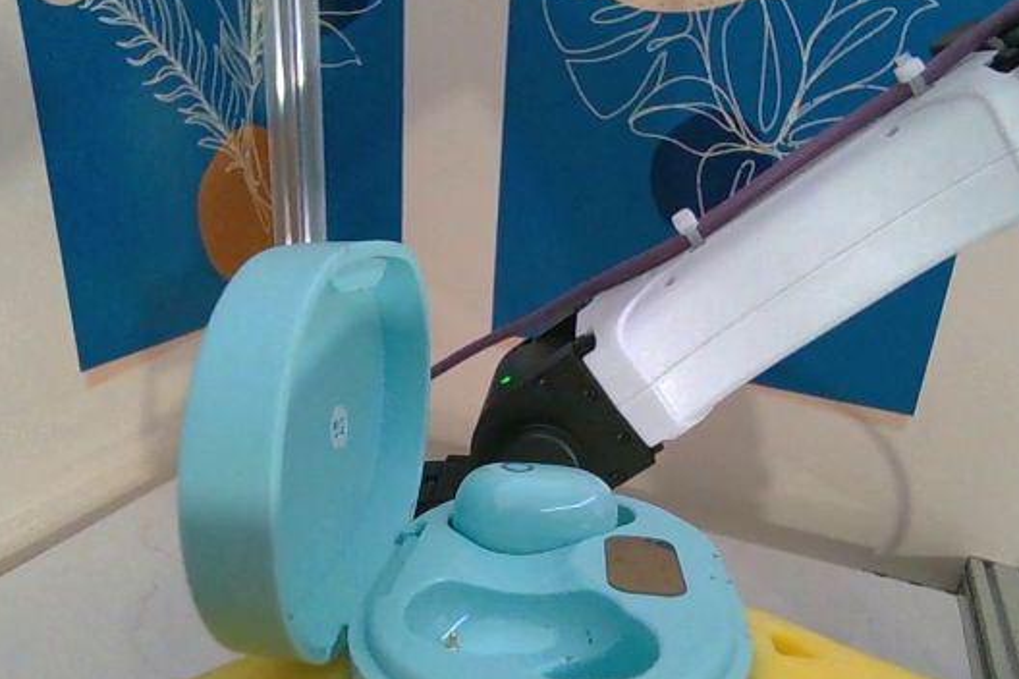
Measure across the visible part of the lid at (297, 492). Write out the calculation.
True size ≈ 3.7 cm
Opposite edges: (281, 655), (323, 243)
Size in pixels = √((323 − 281)² + (655 − 243)²) = 414 px
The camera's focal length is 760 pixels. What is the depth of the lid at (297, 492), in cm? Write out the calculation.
Depth = focal length × true size ÷ size in pixels = 760 × 3.7 ÷ 414 = 6.8 cm
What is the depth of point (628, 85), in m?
0.685
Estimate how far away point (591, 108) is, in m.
0.703
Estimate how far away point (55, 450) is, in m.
0.631
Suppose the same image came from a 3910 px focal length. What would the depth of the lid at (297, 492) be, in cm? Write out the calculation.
Depth = focal length × true size ÷ size in pixels = 3910 × 3.7 ÷ 414 = 34.9 cm
